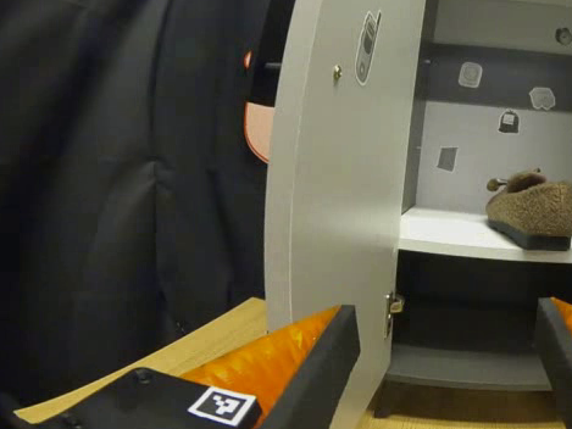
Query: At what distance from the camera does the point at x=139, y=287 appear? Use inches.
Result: 41.5
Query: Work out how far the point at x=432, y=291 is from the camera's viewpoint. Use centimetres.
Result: 75.7
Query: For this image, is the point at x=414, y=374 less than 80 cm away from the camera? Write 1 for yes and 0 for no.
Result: 1
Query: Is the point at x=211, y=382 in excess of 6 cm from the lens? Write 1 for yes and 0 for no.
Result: 1
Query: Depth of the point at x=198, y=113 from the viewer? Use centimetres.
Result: 101.9
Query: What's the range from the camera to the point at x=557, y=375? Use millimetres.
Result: 96
